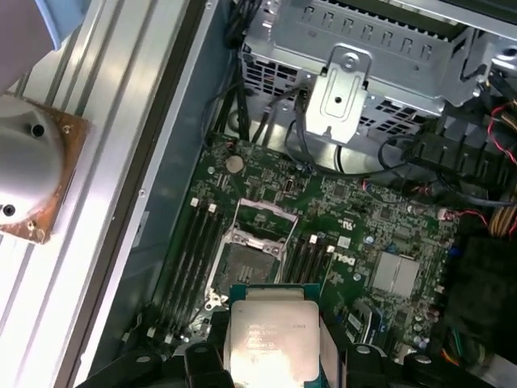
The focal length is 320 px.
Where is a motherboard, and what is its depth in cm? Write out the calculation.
Position in the image: (262, 220)
Edge pixels: (176, 227), (432, 306)
Size in the image = √((432 - 176)² + (306 - 227)²) = 268 px
Real size ≈ 30.2 cm
Distance = focal length × real size / size in the image = 320 × 30.2 / 268 = 36.1 cm
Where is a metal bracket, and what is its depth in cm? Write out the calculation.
Position in the image: (338, 97)
Edge pixels: (325, 139), (352, 49)
Size in the image = √((352 - 325)² + (139 - 49)²) = 94 px
Real size ≈ 8.7 cm
Distance = focal length × real size / size in the image = 320 × 8.7 / 94 = 29.6 cm
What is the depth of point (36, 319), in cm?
37.9
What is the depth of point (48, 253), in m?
0.384
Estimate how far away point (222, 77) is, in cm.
35.9
